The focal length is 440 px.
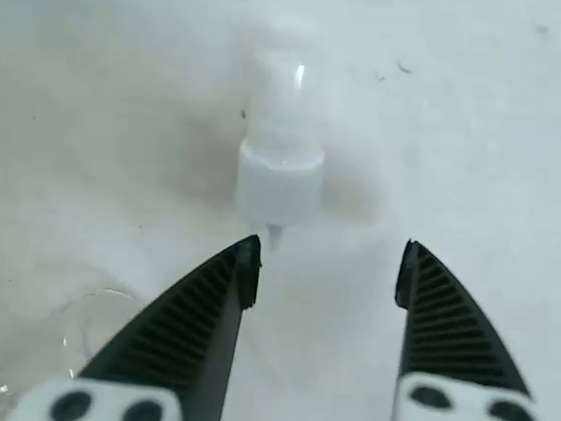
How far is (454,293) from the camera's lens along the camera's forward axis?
105mm

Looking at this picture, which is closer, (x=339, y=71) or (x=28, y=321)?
(x=339, y=71)

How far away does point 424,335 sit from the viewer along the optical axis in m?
0.094

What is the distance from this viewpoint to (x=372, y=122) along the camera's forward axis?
0.131 m

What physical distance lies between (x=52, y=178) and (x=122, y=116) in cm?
3.9

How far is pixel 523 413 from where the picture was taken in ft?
0.238

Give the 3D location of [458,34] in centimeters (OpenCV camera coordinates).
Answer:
(4.7, -4.7, 11.6)

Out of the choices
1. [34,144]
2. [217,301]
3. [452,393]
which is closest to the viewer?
[452,393]

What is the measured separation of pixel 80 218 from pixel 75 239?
11mm

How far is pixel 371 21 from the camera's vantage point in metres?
0.117

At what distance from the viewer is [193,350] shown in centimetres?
9.4

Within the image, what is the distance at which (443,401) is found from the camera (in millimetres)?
76

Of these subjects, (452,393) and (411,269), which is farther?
(411,269)

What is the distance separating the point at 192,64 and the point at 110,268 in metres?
0.090

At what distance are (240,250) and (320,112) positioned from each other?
0.154 feet

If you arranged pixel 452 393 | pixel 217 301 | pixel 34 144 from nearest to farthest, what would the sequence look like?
pixel 452 393
pixel 217 301
pixel 34 144

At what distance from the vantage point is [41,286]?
0.187m

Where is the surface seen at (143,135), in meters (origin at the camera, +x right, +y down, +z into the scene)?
(-0.045, -0.025, 0.145)

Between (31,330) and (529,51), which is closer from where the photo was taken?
(529,51)

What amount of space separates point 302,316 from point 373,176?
6.8 cm

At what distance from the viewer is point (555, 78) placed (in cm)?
11.7

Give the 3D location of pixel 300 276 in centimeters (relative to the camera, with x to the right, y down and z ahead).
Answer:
(0.8, 2.5, 16.6)

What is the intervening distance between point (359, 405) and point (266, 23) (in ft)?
0.539
